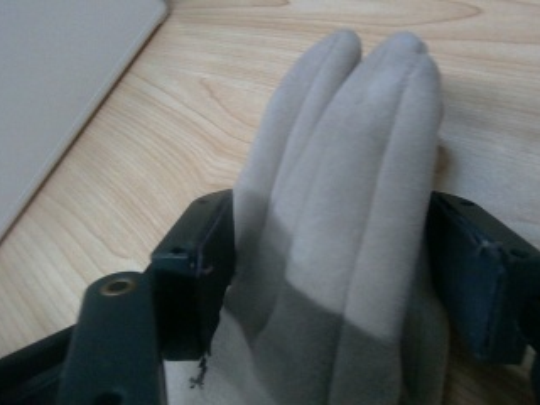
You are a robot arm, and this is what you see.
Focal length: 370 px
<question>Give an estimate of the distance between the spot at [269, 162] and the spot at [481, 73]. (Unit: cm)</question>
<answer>Best guess: 8.4 cm.</answer>
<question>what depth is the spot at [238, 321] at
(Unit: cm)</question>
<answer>About 9.6 cm from the camera.</answer>
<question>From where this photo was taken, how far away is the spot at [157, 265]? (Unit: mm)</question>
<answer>71 mm.</answer>
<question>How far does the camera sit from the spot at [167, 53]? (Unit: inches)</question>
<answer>Depth: 9.1 in.</answer>
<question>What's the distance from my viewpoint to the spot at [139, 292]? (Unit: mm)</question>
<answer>67 mm from the camera.</answer>
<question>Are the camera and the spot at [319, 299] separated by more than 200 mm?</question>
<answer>No.</answer>
